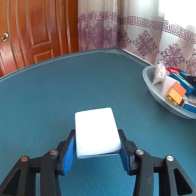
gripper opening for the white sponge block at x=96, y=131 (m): 0.04
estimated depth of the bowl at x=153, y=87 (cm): 20
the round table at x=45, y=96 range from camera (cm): 23
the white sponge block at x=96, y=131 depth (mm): 107
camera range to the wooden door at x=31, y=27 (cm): 55
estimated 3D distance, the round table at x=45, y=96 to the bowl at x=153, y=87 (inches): 10
